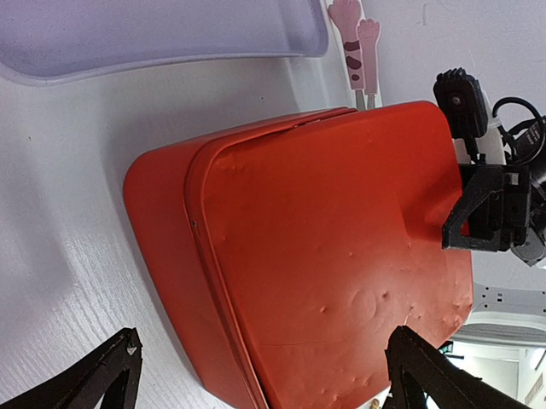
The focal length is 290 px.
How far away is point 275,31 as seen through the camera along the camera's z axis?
221mm

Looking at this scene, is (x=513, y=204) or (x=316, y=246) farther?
(x=513, y=204)

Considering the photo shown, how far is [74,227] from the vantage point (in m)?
0.112

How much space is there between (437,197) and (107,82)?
204 millimetres

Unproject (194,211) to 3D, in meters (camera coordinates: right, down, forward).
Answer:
(-0.025, 0.004, 0.101)

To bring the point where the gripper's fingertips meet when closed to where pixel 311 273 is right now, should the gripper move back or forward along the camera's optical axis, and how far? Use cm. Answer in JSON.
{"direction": "forward", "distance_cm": 3.5}

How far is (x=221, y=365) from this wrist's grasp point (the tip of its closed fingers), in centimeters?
5.7

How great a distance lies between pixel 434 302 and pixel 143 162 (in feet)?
0.654

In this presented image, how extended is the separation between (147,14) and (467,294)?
0.297 m

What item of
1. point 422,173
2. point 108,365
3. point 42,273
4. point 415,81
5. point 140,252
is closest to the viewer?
point 108,365

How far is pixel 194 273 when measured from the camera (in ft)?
0.374

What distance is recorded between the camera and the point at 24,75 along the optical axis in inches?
3.29

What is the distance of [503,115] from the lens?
1.298ft

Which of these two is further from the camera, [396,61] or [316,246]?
[396,61]

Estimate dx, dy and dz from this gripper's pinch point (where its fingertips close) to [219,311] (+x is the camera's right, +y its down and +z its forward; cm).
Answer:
(-1.8, -0.7, 2.0)

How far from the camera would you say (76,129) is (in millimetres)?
110

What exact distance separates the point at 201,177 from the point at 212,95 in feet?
0.316

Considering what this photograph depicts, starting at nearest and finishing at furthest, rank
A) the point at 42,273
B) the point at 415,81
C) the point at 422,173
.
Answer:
1. the point at 42,273
2. the point at 422,173
3. the point at 415,81

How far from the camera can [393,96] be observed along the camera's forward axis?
0.504 m

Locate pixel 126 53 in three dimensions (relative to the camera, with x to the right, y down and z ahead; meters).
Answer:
(-0.071, -0.075, 0.124)

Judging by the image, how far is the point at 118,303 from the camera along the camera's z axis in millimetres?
129

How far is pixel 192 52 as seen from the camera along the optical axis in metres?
0.157

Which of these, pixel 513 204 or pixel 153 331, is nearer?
pixel 153 331

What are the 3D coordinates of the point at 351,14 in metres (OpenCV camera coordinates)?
(0.107, -0.229, 0.298)

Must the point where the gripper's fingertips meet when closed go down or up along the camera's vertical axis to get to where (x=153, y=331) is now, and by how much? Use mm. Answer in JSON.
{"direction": "down", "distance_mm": 22}

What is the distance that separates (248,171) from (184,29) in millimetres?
108

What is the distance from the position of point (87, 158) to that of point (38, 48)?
2.27 inches
